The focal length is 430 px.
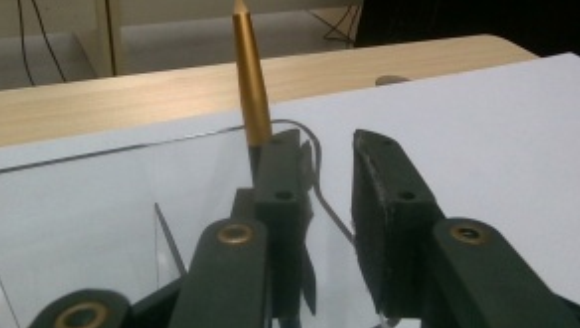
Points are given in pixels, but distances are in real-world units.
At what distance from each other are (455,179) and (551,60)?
297 millimetres

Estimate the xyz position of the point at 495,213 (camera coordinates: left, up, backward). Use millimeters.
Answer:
(-125, -30, -265)

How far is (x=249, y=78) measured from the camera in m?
0.095

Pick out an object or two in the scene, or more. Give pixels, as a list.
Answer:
- clear acrylic holder (66, 229)

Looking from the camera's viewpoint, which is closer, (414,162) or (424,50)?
(414,162)

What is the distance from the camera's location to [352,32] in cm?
204.2

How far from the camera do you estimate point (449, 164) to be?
0.977 feet

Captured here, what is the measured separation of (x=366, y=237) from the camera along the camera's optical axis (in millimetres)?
89

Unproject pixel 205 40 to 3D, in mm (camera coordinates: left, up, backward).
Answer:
(334, 488, -1676)

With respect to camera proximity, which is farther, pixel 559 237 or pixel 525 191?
pixel 525 191

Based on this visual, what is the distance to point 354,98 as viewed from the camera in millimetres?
348

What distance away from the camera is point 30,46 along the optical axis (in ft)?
3.985

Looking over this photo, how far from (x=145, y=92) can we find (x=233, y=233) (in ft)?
0.980

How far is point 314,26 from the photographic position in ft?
6.743

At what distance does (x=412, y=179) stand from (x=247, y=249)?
3.4 cm

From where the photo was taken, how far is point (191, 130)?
0.282 m

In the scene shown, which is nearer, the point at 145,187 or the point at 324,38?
the point at 145,187

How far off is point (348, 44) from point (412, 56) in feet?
5.584
